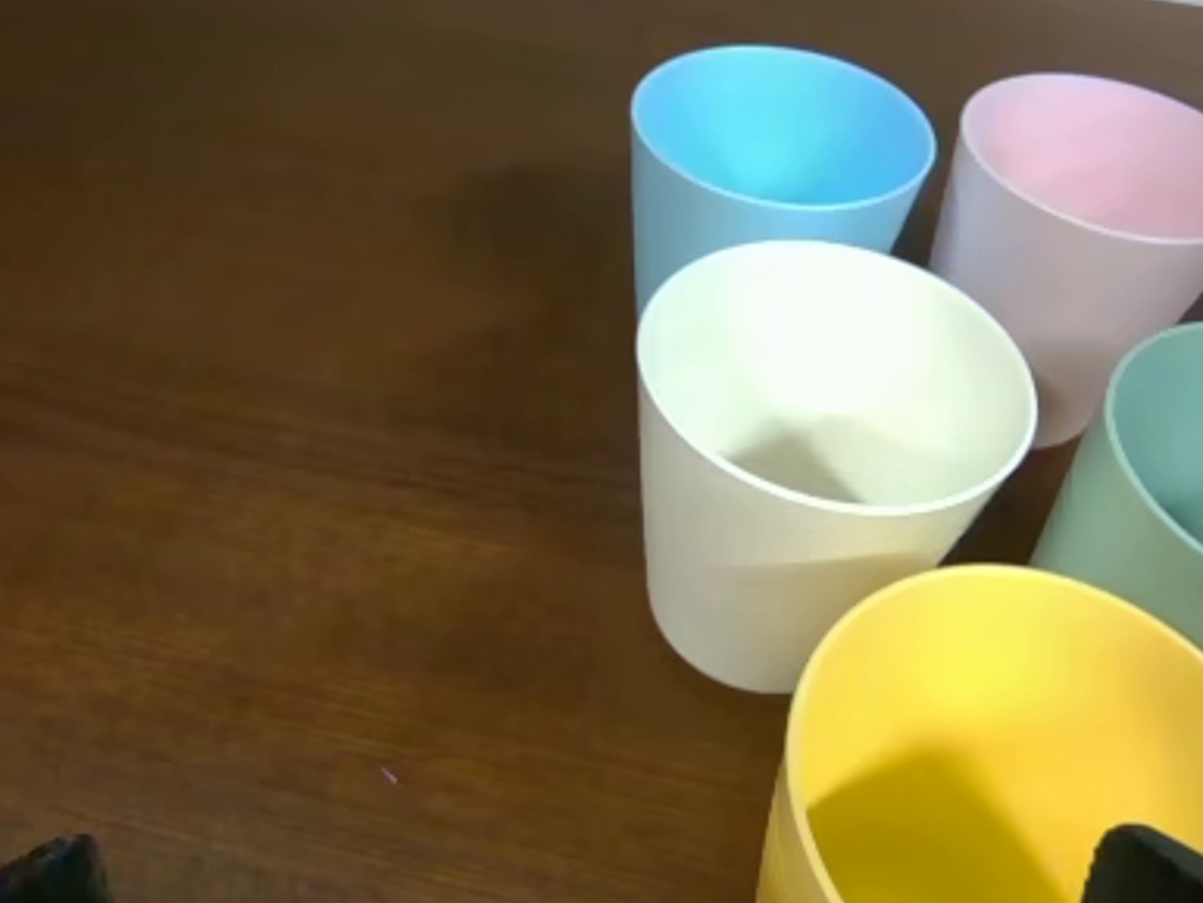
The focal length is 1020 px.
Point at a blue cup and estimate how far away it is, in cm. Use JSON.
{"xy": [779, 139], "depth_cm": 28.5}
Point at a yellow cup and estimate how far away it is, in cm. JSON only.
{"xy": [1017, 717], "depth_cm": 18.4}
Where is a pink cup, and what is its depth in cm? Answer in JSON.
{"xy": [1120, 192], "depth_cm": 28.4}
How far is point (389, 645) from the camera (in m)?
0.249
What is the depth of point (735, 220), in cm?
23.2
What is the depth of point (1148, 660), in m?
0.162
